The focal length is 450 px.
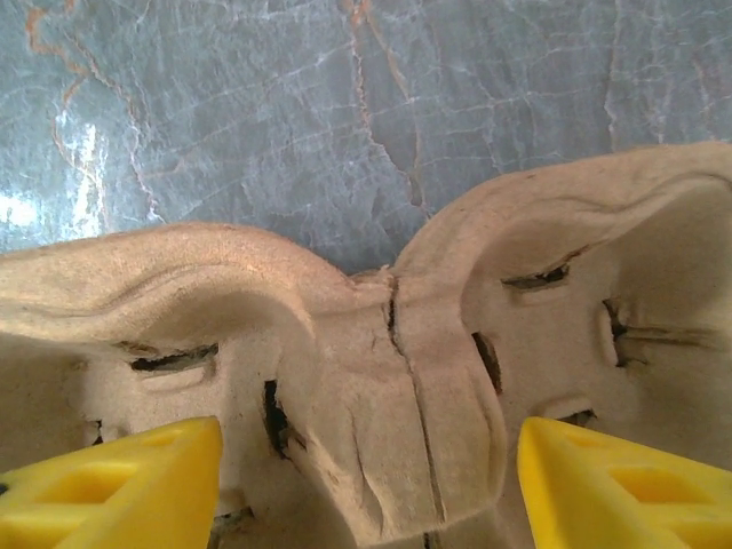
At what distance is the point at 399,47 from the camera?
0.155 m

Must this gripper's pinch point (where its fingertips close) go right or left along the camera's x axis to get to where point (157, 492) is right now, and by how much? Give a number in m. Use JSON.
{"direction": "left", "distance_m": 0.032}

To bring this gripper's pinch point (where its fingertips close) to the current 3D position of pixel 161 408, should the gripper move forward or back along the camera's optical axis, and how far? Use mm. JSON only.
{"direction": "forward", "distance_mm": 25}

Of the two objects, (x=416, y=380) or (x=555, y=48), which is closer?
(x=416, y=380)

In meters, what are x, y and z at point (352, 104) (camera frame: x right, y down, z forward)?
(-0.006, -0.057, 0.153)

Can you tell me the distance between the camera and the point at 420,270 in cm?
9.2

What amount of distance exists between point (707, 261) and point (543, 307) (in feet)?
0.145

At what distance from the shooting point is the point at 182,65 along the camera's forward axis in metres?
0.144

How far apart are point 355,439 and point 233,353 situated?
0.158ft

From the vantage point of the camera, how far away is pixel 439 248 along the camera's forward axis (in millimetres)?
93

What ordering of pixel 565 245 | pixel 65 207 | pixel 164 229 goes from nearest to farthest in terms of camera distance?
1. pixel 164 229
2. pixel 565 245
3. pixel 65 207

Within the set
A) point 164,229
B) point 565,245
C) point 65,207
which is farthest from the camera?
point 65,207

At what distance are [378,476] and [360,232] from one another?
85 millimetres

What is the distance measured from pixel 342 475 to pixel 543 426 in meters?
0.041

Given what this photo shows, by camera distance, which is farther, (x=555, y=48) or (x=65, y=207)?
(x=555, y=48)

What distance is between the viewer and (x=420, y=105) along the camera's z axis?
15.7 centimetres

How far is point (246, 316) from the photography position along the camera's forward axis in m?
0.107

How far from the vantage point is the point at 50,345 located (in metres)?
0.092

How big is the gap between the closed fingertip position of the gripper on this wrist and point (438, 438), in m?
0.014

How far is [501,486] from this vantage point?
9.4 centimetres

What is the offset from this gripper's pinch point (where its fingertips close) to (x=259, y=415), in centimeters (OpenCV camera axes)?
(-3.1, 0.4, 2.9)

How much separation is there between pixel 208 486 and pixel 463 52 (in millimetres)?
155

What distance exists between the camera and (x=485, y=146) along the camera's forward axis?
0.161m

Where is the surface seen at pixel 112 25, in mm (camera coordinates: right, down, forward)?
(-82, -77, 140)

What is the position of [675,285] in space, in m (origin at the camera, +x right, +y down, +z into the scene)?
(0.088, 0.004, 0.127)

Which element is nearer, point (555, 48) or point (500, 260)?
point (500, 260)

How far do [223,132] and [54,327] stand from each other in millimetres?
87
